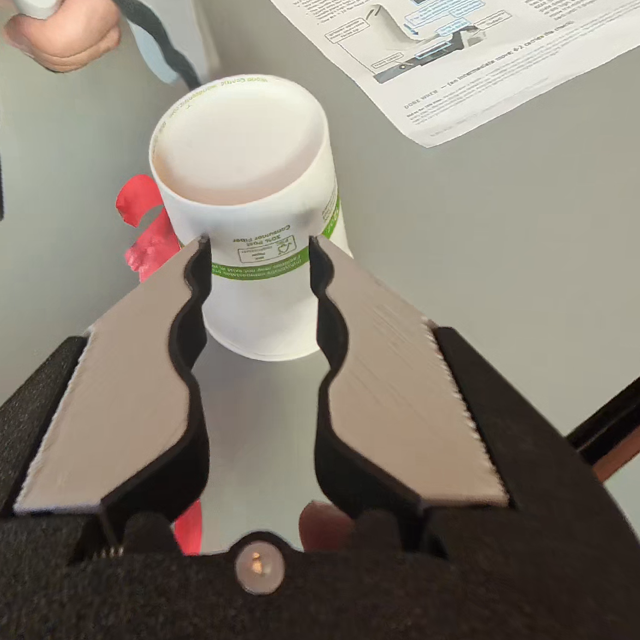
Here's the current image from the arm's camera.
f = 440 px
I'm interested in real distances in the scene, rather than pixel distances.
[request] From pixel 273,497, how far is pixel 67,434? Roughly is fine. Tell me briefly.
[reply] Around 15 cm.
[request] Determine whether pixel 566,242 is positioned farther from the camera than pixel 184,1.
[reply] yes
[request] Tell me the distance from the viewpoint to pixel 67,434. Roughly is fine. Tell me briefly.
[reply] The camera is 7 cm from pixel 67,434.
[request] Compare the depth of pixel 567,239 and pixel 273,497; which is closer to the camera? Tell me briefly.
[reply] Pixel 273,497 is nearer the lens.
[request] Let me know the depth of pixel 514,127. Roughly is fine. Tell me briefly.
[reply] Looks like 28 cm.
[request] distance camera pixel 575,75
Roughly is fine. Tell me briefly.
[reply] It's about 29 cm away.
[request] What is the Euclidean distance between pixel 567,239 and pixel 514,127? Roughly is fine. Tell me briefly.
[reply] 8 cm or so.
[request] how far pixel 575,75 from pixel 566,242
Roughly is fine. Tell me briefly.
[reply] About 13 cm, straight-line.
